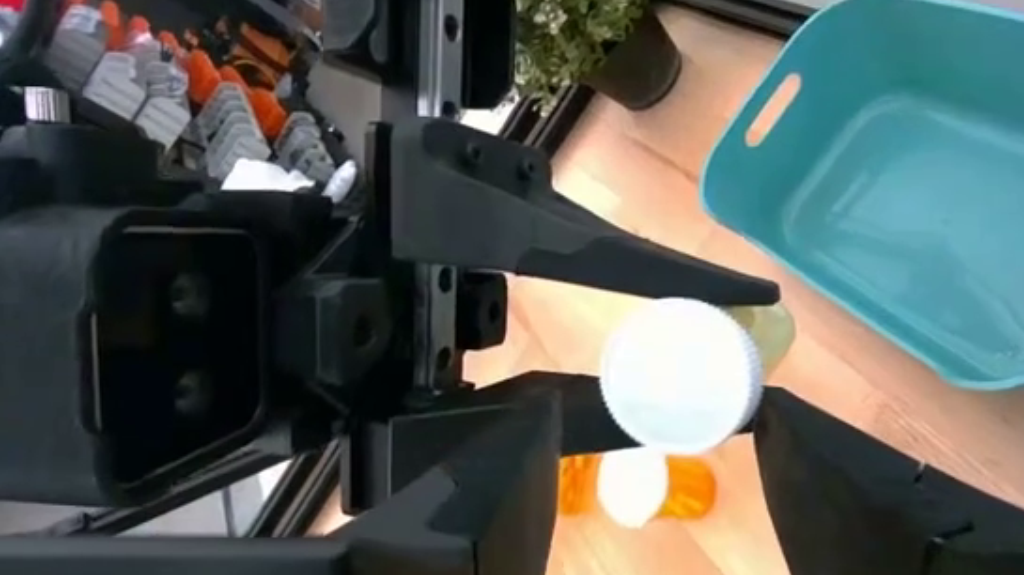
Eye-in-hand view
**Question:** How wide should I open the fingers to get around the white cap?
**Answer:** ~1.0 inches

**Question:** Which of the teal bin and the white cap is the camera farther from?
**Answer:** the teal bin

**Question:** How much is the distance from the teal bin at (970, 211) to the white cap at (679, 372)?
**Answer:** ~11.7 inches

